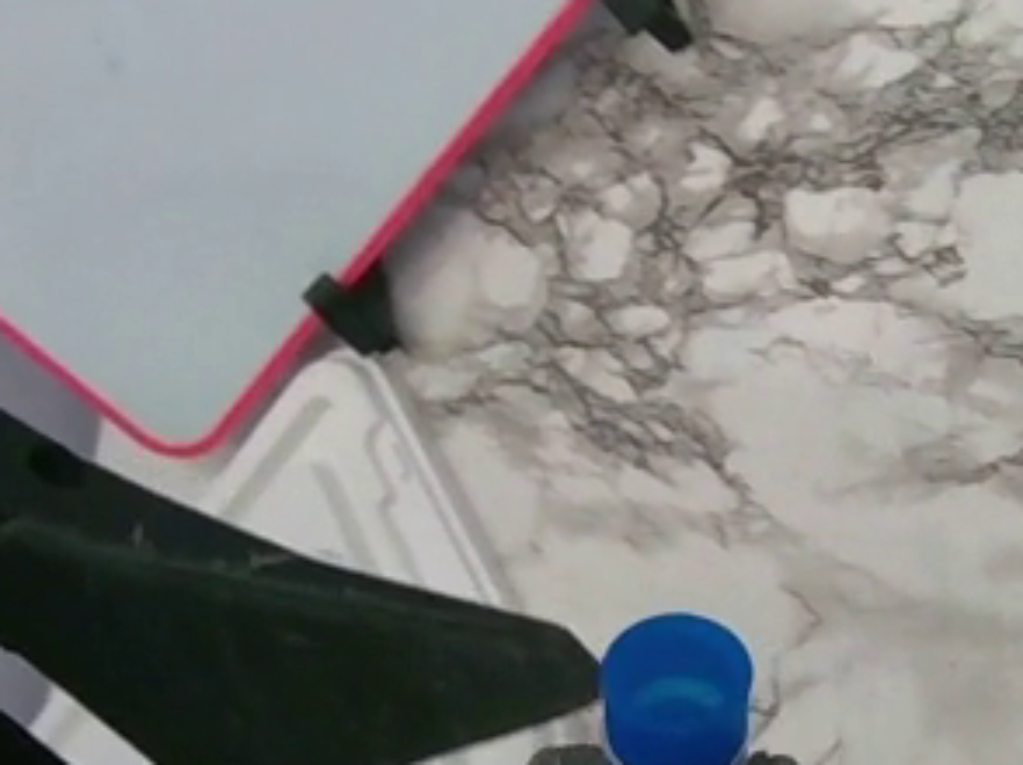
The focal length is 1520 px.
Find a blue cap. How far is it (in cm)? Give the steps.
Pixel: (680, 672)
Opposite edges: (603, 718), (746, 718)
Span in pixels = 746 - 603 = 143 px
True span: about 1.2 cm
Distance from the camera = focal length * true span / span in pixels = 1520 * 1.2 / 143 = 12.8 cm
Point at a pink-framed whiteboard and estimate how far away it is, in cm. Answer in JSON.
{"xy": [127, 5], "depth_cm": 49.8}
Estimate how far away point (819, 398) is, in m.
0.438
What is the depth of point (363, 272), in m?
0.538
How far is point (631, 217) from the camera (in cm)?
49.4
